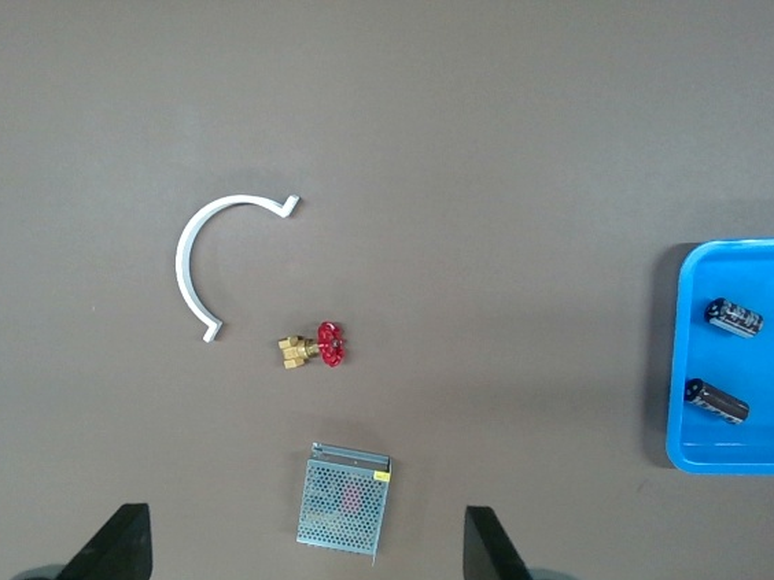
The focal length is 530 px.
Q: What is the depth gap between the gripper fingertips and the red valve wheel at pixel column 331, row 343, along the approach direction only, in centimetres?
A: ~43.7 cm.
